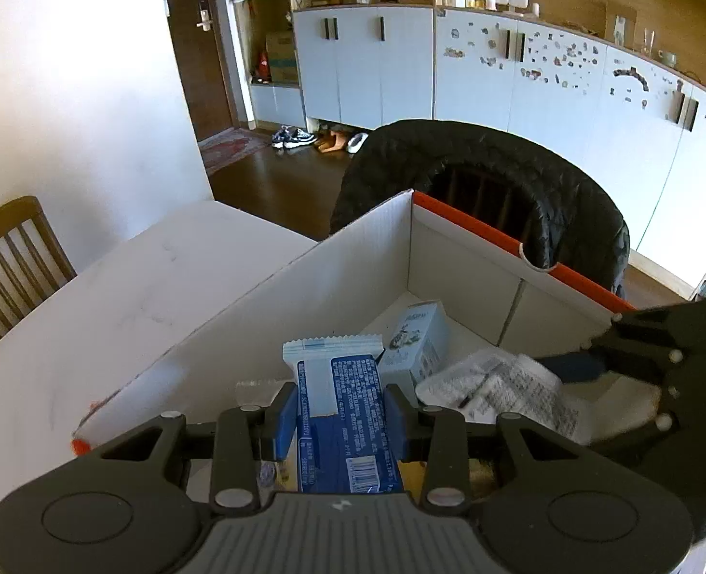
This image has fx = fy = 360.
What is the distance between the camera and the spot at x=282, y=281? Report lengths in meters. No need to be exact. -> It's about 0.21 meters away.
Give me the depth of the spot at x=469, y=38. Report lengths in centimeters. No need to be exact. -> Approximately 135 centimeters.
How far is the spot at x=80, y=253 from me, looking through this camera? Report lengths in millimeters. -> Depth: 899 millimeters.
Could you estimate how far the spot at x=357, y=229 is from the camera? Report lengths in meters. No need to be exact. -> The camera is 0.24 meters from the spot at x=357, y=229.
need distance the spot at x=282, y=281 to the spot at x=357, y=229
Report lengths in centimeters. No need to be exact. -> ~6 centimeters
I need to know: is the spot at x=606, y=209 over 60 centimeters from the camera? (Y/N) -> N
